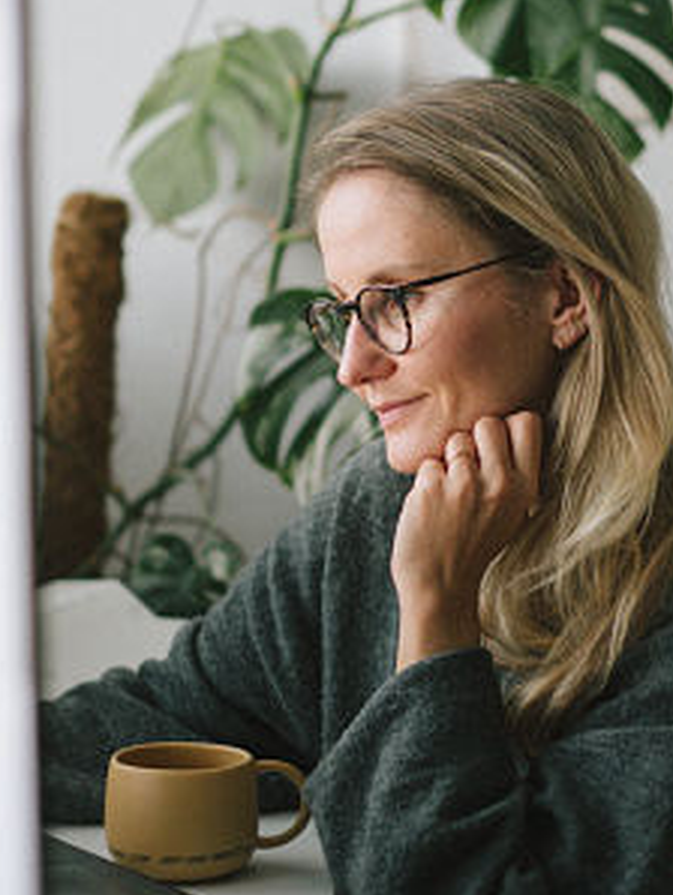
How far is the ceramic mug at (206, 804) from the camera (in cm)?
86.8
